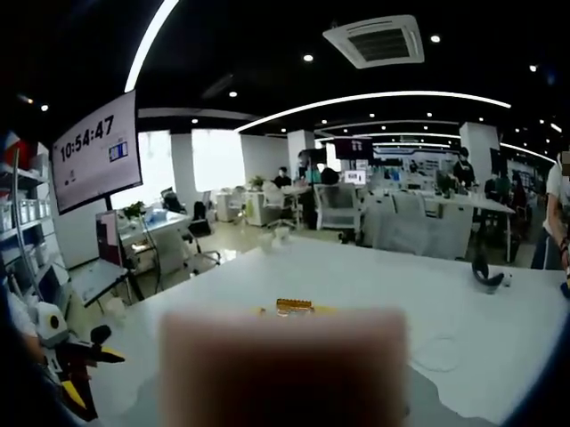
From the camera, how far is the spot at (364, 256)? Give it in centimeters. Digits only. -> 79.0
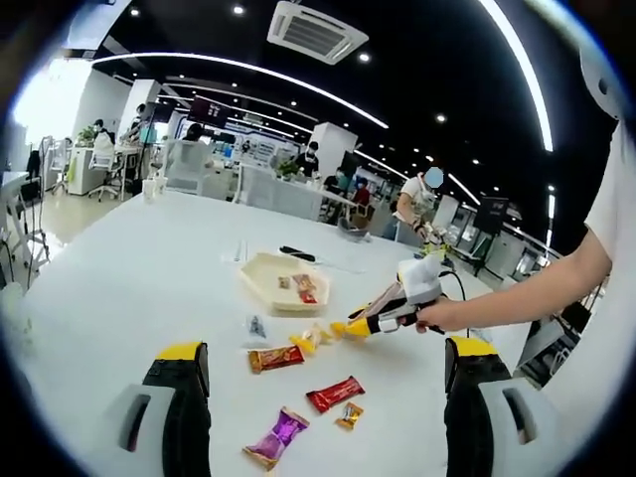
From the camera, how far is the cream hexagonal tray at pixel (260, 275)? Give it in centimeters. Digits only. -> 48.4
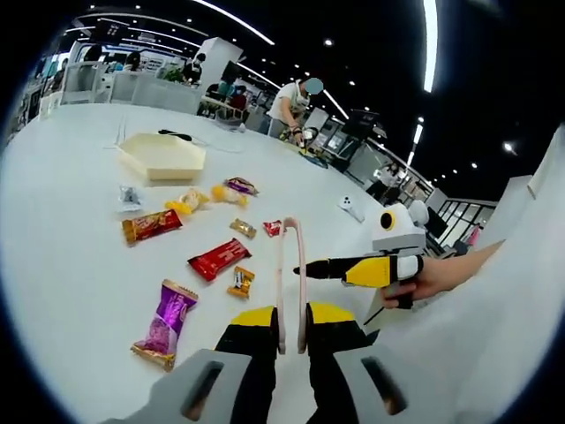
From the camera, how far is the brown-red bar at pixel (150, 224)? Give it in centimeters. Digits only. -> 19.1
